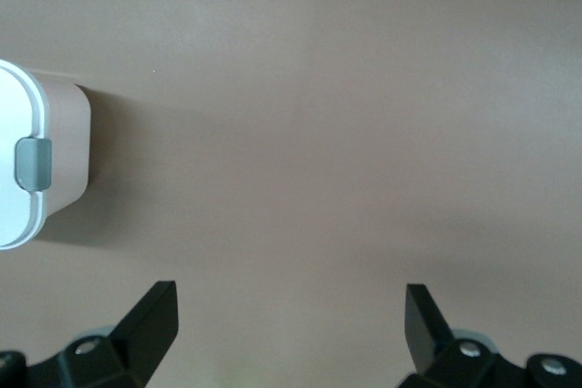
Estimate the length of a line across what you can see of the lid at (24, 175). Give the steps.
Real size: about 21.2 cm
Opposite edges: (24, 70), (24, 241)
Apparent size = 241 - 70 = 171 px
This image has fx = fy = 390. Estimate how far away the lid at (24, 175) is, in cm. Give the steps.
Depth = focal length * real size / apparent size = 390 * 21.2 / 171 = 48.4 cm
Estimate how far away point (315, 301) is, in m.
0.651
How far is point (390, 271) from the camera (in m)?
0.640
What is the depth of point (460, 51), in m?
0.587
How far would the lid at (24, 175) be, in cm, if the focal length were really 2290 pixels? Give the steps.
Depth = focal length * real size / apparent size = 2290 * 21.2 / 171 = 283.9 cm
